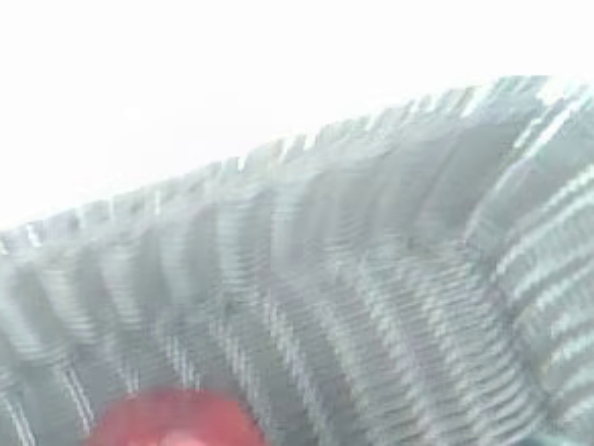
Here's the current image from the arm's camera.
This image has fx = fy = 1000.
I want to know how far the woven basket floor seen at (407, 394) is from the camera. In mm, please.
Looks like 286mm.
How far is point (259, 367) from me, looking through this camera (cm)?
I'd estimate 27.7cm.
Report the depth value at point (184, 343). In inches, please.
It's about 10.7in away.
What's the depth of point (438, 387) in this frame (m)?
Depth: 0.288m.
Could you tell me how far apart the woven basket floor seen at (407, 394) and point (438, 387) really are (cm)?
Around 0.9cm, point to point.
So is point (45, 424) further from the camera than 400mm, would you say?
No
